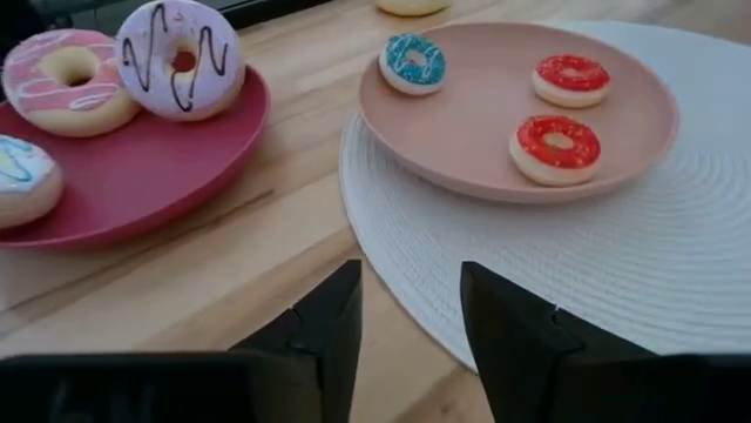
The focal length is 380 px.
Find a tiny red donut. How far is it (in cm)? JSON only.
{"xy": [575, 72], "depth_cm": 26.4}
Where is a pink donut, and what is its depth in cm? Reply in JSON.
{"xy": [173, 27], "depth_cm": 25.6}
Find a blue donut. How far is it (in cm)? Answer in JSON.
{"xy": [424, 74], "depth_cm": 26.8}
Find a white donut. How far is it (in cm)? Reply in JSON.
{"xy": [29, 169], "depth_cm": 20.8}
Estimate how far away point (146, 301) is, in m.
0.19
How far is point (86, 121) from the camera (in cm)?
25.5
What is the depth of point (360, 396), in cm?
15.7
